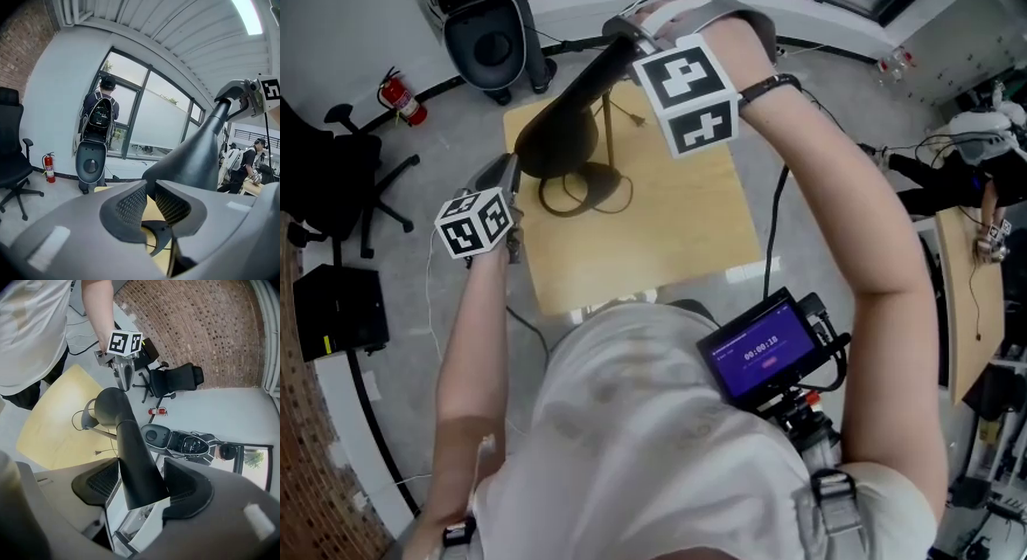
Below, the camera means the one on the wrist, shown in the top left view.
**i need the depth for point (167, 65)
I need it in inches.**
Around 54.4 in

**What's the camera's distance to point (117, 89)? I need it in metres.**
Around 1.450 m

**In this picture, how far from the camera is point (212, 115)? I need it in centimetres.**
Around 16.0 cm

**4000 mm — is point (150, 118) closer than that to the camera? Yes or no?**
Yes

